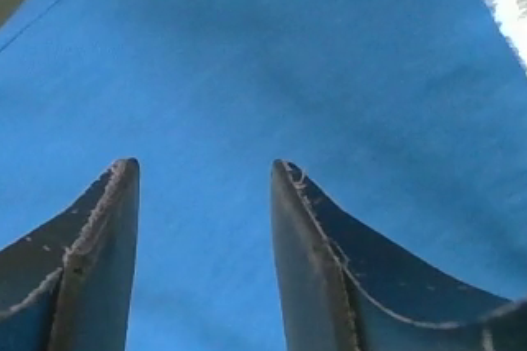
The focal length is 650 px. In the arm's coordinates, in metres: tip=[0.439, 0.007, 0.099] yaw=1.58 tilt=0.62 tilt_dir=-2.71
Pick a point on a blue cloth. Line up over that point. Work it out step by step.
Blue cloth: at (278, 5)
Where the gripper would land: (273, 78)
Error right in the image: about 0.001 m
Error up in the image: about 0.026 m
Image right, in the arm's axes = (cos(yaw), sin(yaw)) = (cos(1.58), sin(1.58)) = (-0.009, 1.000)
Image up, in the arm's axes = (-sin(yaw), cos(yaw)) = (-1.000, -0.009)
Move = error right * image right + error up * image up = 0.001 * (-0.009, 1.000) + 0.026 * (-1.000, -0.009) = (-0.026, 0.001) m
Target = tip + move = (0.439, 0.007) + (-0.026, 0.001) = (0.413, 0.008) m
Length of the move = sqrt((-0.026)^2 + 0.001^2) = 0.026 m
Lined up before moving (within 0.02 m)? 0.026 >= 0.02, so no
